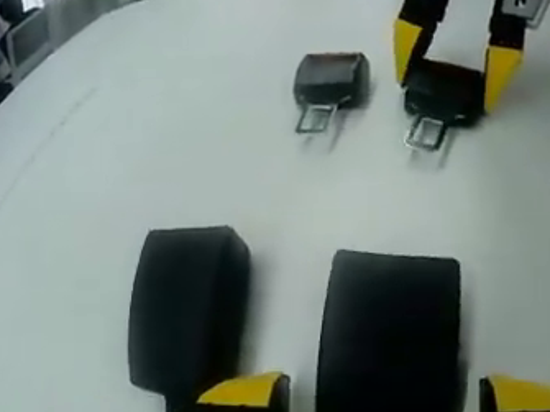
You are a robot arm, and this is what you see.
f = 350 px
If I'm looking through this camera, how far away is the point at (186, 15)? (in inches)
The point at (186, 15) sits about 19.1 inches away.
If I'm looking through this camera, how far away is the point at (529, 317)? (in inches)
The point at (529, 317) sits about 4.5 inches away.
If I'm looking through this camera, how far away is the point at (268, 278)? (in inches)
The point at (268, 278) sits about 6.4 inches away.
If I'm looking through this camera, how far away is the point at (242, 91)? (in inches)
The point at (242, 91) sits about 10.8 inches away.
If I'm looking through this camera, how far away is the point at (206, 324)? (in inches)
The point at (206, 324) sits about 5.3 inches away.
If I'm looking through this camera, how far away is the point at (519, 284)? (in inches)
The point at (519, 284) sits about 4.9 inches away.
